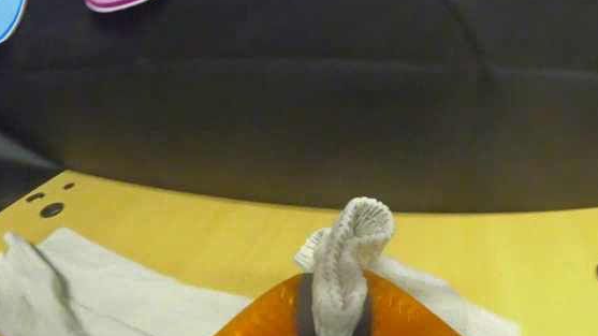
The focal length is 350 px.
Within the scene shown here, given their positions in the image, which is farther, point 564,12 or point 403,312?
point 564,12

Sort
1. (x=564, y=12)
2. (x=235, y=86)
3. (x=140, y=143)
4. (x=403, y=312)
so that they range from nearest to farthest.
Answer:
(x=403, y=312)
(x=564, y=12)
(x=235, y=86)
(x=140, y=143)

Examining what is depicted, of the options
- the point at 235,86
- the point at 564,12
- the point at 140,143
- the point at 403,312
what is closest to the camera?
the point at 403,312

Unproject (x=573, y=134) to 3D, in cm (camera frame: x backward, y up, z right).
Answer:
(-27.5, 2.9, 28.6)

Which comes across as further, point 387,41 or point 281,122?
point 281,122

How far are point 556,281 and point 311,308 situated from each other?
0.328 meters

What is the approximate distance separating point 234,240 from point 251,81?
0.747 feet

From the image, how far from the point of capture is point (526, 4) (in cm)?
20.4

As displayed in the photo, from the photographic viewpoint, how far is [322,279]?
121mm

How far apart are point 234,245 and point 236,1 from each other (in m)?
0.314

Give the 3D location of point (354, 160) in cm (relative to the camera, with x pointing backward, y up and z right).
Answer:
(-37.1, 0.9, 6.1)

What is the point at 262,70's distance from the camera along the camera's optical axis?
0.314 metres

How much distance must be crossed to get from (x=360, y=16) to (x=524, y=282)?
0.342m

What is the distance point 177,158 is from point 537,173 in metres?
0.454

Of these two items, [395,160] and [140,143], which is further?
[140,143]

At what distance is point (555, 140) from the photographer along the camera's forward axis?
28.6cm

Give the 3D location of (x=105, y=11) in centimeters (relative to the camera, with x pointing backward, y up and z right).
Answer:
(-29.7, 18.4, -21.8)

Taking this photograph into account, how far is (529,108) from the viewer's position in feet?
0.890

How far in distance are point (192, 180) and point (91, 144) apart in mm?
204

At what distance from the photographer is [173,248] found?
426 mm

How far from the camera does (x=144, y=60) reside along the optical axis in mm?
337

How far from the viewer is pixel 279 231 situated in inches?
16.80

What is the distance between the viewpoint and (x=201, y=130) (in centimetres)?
39.4
